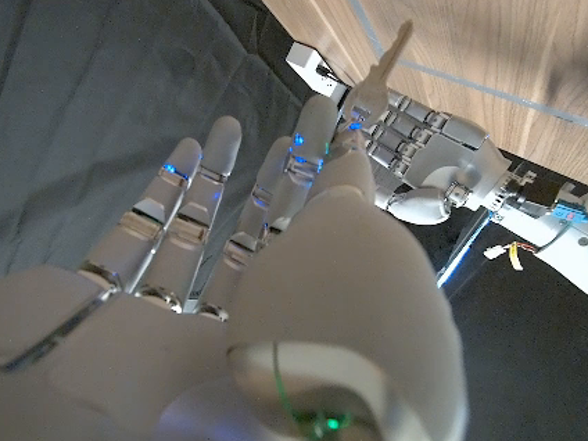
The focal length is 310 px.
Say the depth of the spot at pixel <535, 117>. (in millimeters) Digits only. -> 475
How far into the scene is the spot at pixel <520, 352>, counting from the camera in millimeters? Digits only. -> 1486
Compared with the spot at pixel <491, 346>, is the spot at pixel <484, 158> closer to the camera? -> Yes.
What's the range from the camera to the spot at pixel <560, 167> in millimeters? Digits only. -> 576
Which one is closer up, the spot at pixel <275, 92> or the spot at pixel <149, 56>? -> spot at pixel <149, 56>
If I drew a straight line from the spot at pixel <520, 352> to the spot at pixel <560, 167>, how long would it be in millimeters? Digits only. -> 1256
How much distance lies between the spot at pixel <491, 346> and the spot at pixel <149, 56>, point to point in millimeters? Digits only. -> 1763
